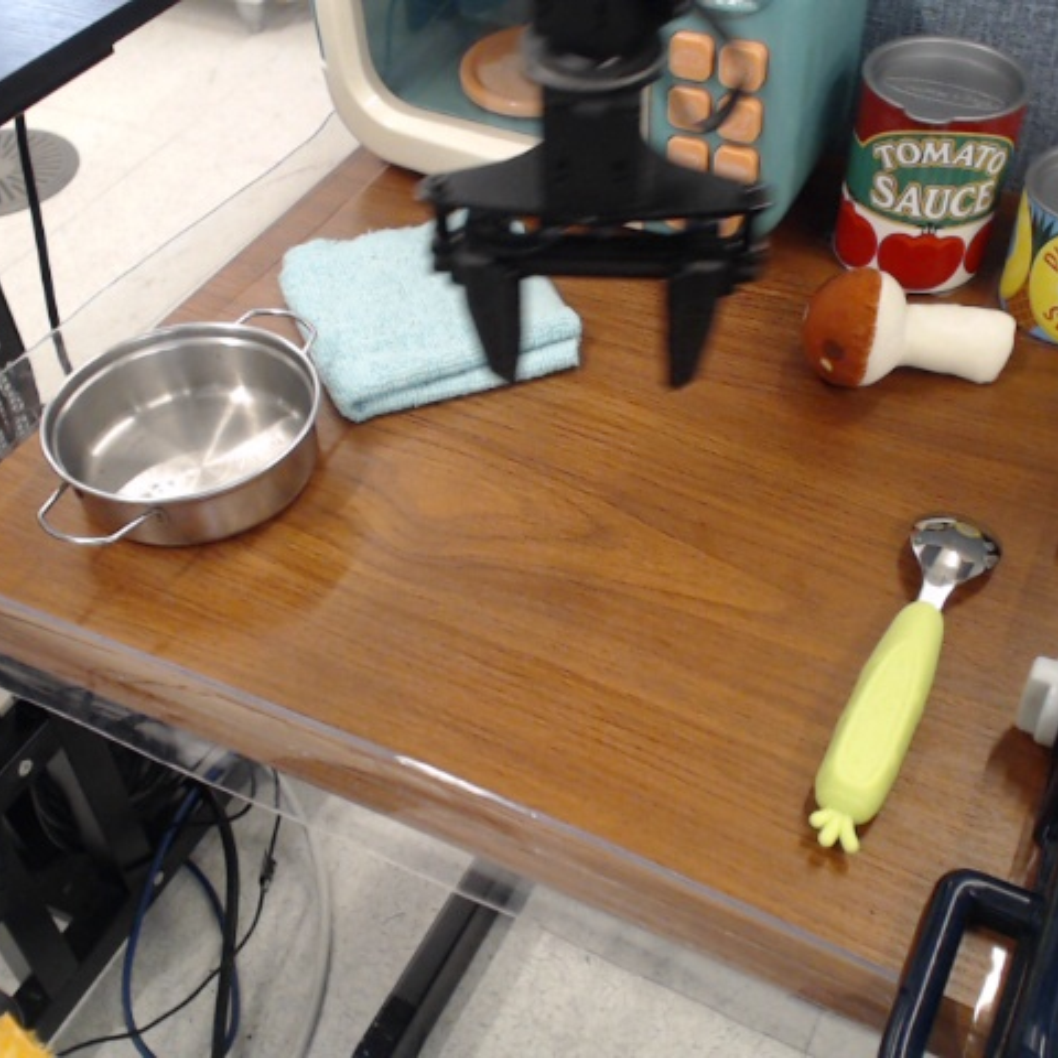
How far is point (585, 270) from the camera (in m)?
0.408
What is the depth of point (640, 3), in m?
0.342
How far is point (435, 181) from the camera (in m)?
0.394
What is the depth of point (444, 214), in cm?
39.9
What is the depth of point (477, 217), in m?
0.401
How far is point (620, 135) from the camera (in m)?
0.366
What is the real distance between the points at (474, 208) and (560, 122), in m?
0.041
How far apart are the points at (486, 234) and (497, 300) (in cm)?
2.0
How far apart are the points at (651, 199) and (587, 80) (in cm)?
5.0
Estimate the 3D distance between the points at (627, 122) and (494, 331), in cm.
8.3
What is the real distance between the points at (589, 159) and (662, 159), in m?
0.038
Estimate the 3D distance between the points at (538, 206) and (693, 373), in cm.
7.6
